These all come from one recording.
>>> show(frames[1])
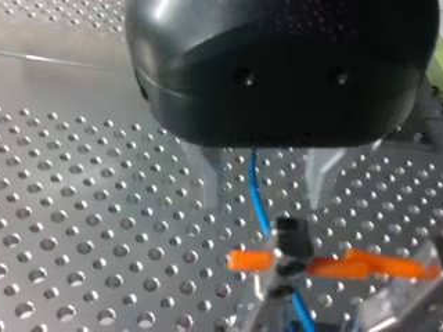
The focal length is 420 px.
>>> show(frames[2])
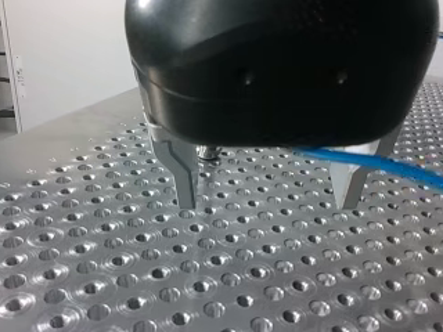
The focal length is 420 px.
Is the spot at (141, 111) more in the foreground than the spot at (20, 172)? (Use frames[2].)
no

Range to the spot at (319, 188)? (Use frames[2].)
10.8 inches

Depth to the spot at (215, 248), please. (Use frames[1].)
10.1 inches

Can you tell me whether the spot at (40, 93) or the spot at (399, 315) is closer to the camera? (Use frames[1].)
the spot at (399, 315)

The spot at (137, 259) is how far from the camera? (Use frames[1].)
9.6 inches

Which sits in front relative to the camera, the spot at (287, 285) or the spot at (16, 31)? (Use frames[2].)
the spot at (287, 285)

